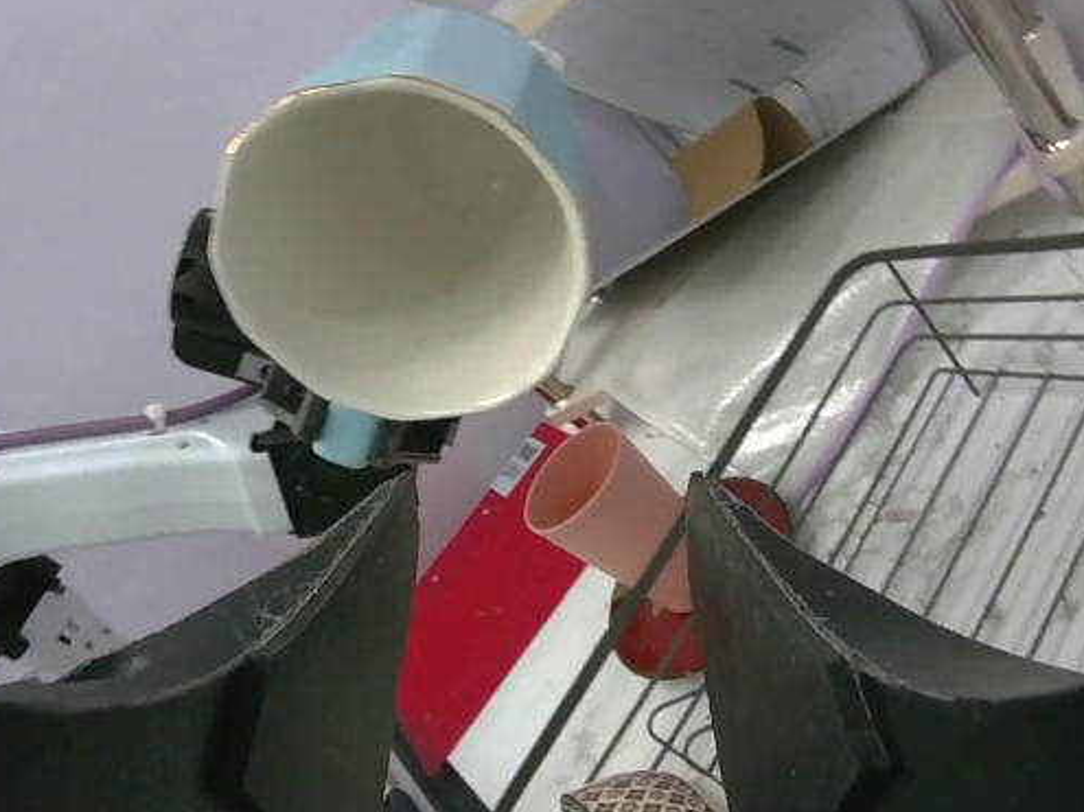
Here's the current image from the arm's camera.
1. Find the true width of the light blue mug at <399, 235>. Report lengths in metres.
0.088 metres.
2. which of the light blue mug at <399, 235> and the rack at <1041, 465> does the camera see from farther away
The rack.
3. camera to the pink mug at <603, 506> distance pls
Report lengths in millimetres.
527 millimetres.
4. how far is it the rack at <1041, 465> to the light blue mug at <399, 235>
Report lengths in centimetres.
41.1 centimetres.
